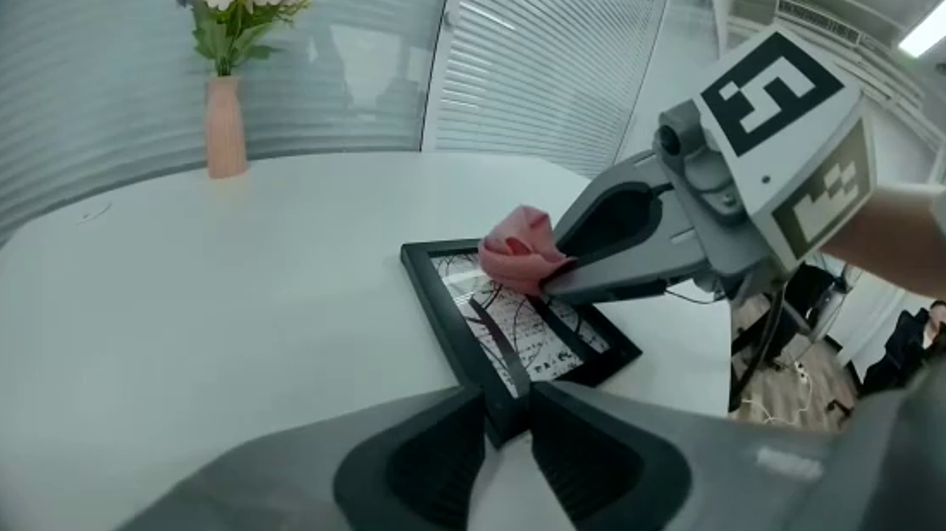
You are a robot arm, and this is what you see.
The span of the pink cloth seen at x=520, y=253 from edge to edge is 1.9 inches.
